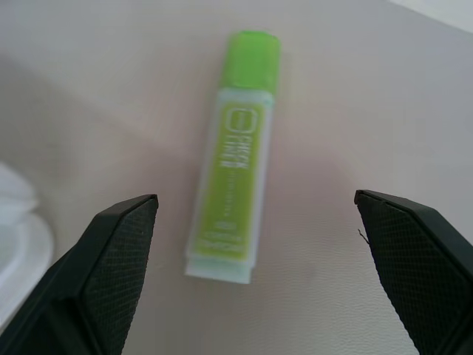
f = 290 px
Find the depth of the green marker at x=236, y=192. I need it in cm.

11.4

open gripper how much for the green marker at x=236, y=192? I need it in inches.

0.9

